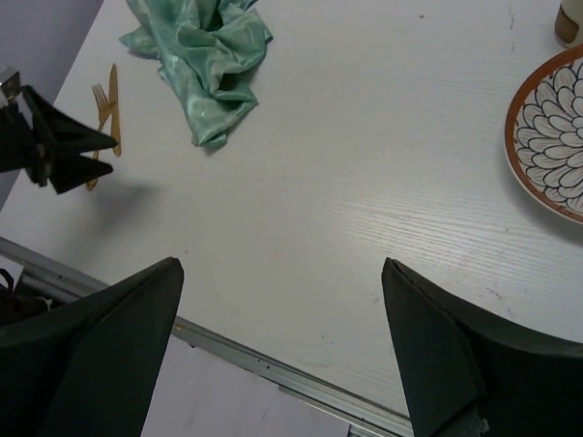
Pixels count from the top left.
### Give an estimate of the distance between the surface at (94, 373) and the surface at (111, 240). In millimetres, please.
575

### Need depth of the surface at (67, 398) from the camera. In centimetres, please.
7.5

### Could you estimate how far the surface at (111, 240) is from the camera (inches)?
23.9

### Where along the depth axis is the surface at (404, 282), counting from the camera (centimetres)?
12.0

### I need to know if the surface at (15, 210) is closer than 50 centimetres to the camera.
no

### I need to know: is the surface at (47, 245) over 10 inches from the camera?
yes

